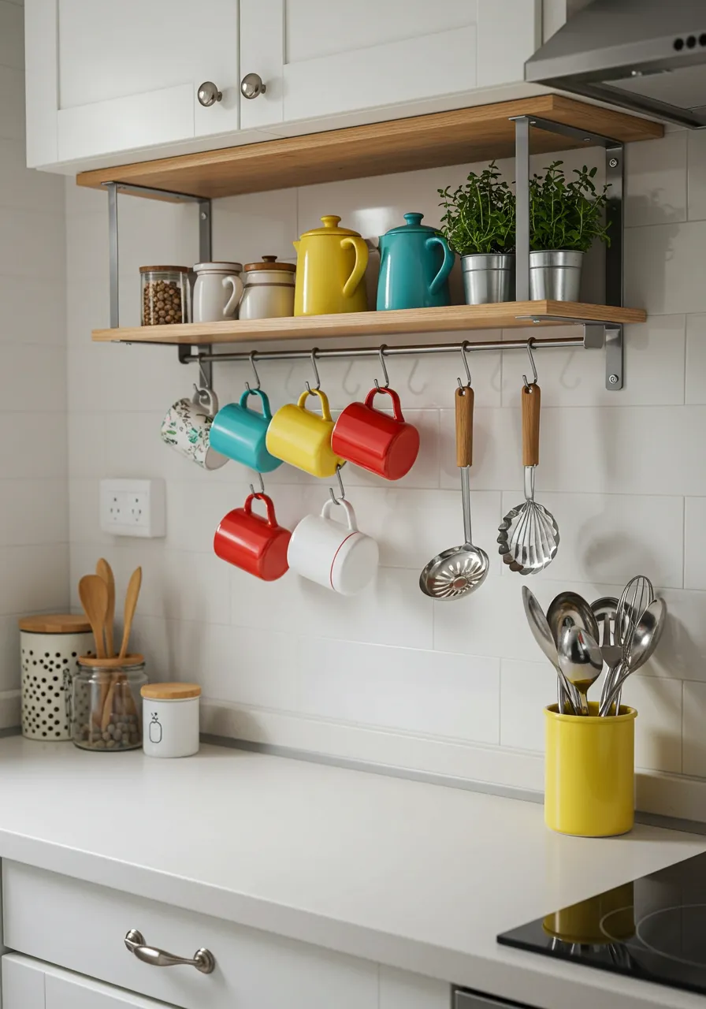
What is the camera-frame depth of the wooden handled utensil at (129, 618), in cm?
222.5
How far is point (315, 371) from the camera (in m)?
1.99
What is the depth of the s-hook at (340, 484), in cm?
199.0
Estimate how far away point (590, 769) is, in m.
1.61
